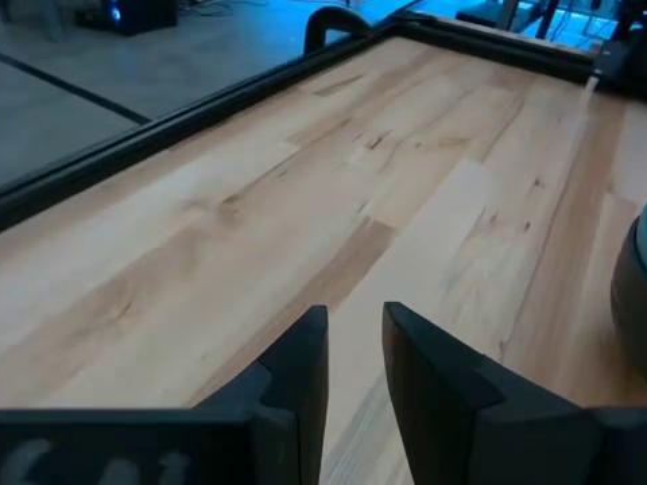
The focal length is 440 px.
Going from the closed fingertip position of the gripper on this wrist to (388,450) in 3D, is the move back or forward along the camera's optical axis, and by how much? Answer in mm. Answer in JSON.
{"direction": "forward", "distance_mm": 102}

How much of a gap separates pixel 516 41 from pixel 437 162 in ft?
1.39

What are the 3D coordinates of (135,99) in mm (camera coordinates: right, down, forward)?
(-1006, -766, 2303)

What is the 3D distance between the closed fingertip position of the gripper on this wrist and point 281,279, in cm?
18.5

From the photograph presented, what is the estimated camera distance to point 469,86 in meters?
0.59

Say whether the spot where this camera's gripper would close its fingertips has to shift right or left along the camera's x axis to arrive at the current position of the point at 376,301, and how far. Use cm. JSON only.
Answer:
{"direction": "right", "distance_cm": 2.7}

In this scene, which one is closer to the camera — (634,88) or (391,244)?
(391,244)

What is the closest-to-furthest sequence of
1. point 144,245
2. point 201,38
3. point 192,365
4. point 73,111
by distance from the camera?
point 192,365, point 144,245, point 73,111, point 201,38

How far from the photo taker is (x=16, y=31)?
289.4 cm

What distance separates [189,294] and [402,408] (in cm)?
21.1

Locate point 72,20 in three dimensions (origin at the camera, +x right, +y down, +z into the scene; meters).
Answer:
(-1.806, -1.591, 3.074)

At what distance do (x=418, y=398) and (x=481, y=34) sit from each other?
0.78 metres

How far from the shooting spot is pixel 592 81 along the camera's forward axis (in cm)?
61.4

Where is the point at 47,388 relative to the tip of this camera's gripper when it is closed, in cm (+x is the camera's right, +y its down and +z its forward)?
(-14.9, 5.5, 10.8)

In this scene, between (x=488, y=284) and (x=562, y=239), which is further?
(x=562, y=239)

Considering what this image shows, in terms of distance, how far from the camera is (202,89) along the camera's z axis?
246.7 cm

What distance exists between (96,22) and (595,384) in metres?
3.67

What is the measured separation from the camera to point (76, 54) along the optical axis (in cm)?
268.9

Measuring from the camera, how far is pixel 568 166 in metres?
0.45

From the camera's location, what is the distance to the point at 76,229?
1.006ft

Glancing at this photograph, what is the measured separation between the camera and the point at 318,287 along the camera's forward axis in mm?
289

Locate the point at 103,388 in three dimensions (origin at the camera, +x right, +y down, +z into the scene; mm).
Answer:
(-114, 76, 220)

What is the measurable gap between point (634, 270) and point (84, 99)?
257.3 centimetres

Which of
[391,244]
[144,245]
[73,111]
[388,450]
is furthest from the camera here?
[73,111]

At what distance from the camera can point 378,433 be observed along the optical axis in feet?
0.72

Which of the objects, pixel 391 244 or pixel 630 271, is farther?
pixel 391 244

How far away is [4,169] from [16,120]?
17.13 inches
